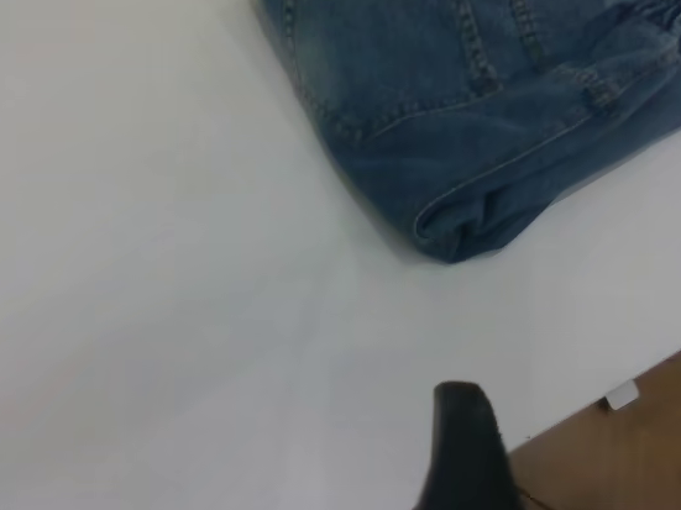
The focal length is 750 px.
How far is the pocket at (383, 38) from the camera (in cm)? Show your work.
Actual size ≈ 12.4 cm
Edges: (295, 70), (471, 7)
Size in pixels = √((471 − 295)² + (70 − 7)²) = 187 px
Distance from the camera = focal length × actual size / size in pixels = 750 × 12.4 / 187 = 49.7 cm
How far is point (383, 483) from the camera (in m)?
0.418
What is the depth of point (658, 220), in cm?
51.1
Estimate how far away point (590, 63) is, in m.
0.500
